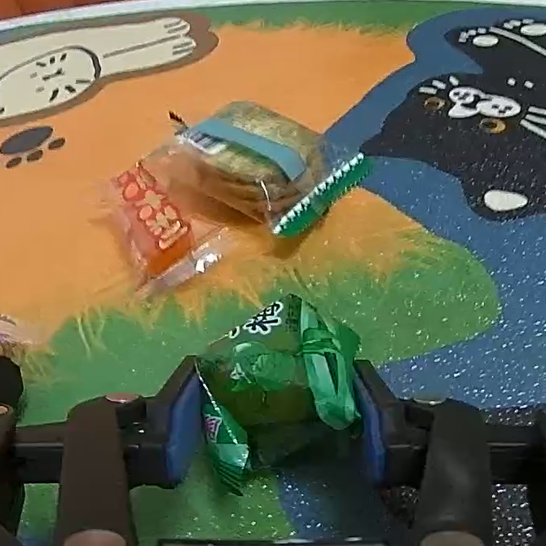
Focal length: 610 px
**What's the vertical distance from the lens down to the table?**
6.1 in

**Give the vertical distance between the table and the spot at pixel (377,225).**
0.0 in

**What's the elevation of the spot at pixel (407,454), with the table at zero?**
2.5 in

